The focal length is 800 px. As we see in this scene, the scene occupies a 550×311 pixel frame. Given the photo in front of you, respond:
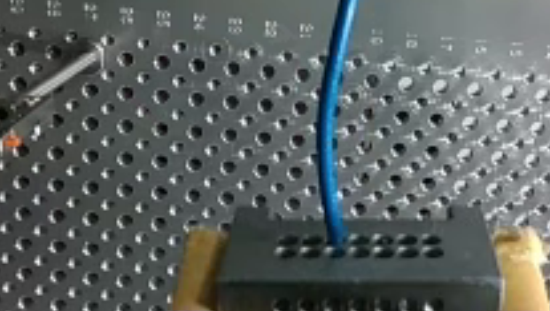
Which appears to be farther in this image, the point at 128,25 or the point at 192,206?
the point at 192,206

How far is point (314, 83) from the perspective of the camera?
457mm

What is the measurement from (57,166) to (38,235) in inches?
1.85

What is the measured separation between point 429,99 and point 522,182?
77 millimetres

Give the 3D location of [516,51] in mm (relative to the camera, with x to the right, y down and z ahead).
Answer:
(137, -59, 442)

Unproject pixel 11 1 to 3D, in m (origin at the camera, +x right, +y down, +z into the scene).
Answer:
(-0.143, -0.085, 0.455)

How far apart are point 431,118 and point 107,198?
0.199 meters

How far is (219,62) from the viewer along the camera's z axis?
0.457 meters

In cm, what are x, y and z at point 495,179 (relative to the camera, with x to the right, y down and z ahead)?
(13.1, 1.4, 46.7)

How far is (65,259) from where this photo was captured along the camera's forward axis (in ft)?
1.654

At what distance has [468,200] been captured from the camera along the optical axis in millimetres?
473

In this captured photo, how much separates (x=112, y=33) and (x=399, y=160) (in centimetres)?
17.9

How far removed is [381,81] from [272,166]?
82mm

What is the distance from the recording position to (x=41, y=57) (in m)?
0.464

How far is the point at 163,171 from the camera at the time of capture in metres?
0.481

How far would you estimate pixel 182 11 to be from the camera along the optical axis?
1.476ft

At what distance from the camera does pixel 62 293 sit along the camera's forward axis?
1.681 feet

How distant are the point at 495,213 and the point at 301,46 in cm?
15.5

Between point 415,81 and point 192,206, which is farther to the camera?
point 192,206

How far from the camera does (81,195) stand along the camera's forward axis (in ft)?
1.608
